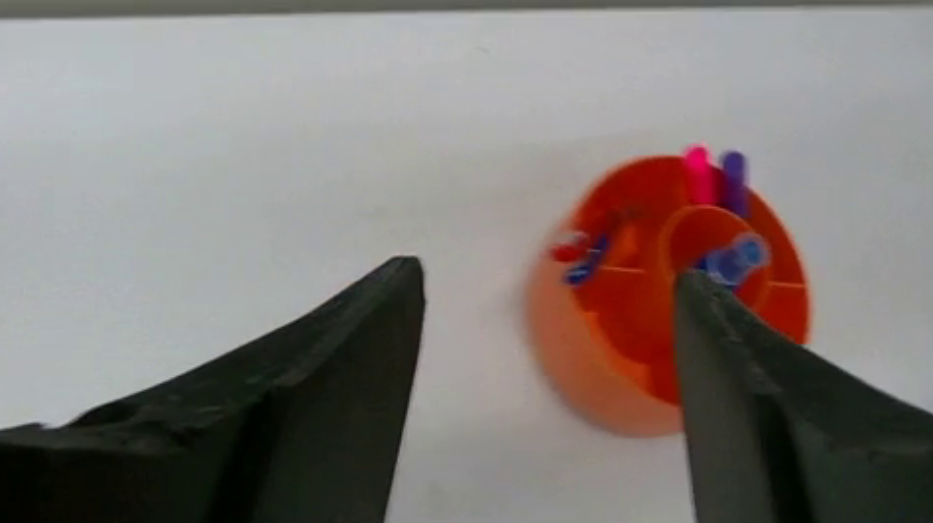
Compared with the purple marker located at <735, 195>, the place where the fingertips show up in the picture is lower.
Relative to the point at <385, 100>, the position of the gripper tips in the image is lower.
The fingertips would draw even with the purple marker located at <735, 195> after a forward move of 197 mm.
